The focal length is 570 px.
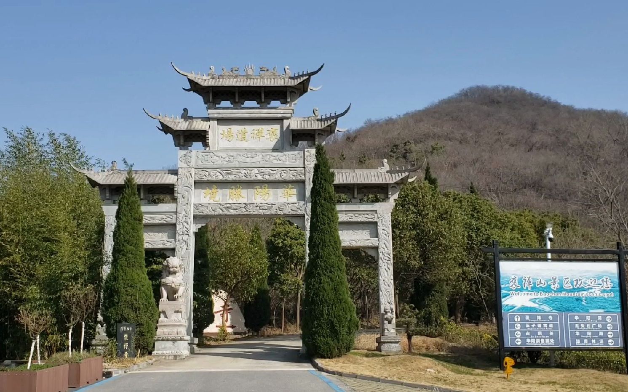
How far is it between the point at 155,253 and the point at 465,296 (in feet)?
46.6

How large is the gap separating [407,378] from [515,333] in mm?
2988

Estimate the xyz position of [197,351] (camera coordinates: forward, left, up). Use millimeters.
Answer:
(15859, 3249, -4345)

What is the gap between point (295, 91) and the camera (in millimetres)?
16594

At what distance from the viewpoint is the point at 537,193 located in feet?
185

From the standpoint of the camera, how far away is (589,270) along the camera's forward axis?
1171 centimetres

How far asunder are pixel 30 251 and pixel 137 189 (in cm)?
313

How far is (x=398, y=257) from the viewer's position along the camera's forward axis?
20.5 metres

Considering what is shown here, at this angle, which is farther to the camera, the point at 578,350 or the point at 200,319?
the point at 200,319

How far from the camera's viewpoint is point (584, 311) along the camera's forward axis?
37.9ft

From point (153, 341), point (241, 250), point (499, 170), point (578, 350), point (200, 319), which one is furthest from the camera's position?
point (499, 170)

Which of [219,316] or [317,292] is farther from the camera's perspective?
[219,316]

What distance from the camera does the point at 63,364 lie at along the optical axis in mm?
8578

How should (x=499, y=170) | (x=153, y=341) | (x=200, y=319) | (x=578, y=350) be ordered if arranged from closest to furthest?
(x=578, y=350), (x=153, y=341), (x=200, y=319), (x=499, y=170)

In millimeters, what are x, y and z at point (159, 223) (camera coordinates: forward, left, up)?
(15523, 4225, -752)

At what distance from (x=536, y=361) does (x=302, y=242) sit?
15501 mm

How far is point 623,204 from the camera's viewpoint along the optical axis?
25.9 meters

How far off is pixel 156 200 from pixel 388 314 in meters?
14.7

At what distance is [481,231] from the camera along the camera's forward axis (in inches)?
926

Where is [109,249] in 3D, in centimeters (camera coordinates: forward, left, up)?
(1529, 549, -143)

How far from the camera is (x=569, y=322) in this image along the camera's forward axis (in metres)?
11.5

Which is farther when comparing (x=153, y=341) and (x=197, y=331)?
(x=197, y=331)

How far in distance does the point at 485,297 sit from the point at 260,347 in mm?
10860
